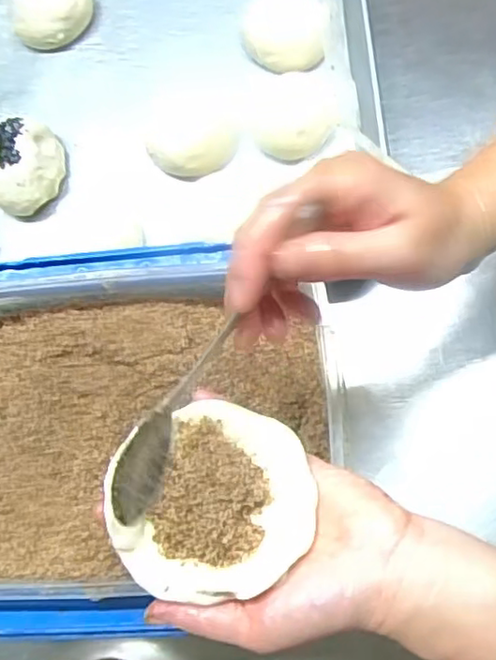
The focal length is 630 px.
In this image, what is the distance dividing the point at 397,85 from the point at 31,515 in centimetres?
45.8

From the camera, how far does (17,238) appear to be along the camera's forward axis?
567 mm

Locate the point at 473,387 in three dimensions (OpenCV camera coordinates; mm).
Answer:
(168, 43, 465)

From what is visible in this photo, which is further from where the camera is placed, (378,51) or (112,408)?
(378,51)

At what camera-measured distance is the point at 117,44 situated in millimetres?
617

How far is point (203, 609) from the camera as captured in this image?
0.955 ft

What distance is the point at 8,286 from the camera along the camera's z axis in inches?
17.62

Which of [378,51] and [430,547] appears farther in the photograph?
[378,51]

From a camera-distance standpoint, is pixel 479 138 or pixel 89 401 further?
pixel 479 138

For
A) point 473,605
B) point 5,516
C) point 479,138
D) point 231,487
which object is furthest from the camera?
point 479,138

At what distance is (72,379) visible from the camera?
18.10 inches

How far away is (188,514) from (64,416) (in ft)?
0.622

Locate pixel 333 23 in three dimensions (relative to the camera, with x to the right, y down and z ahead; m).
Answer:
(0.078, -0.281, 0.573)

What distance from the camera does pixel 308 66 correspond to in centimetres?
57.2

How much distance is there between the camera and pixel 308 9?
577 mm

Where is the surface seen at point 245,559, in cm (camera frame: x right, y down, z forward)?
(-0.1, 10.8, 29.9)

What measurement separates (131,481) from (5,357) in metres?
0.230

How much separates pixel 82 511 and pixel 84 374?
9.4cm

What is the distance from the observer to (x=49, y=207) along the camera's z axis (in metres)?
0.566

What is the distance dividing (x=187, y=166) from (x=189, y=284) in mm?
148

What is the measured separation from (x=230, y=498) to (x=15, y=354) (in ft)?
0.783

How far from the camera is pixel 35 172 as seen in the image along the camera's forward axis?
54.3cm

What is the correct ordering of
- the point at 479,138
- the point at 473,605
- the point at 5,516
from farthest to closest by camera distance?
the point at 479,138, the point at 5,516, the point at 473,605
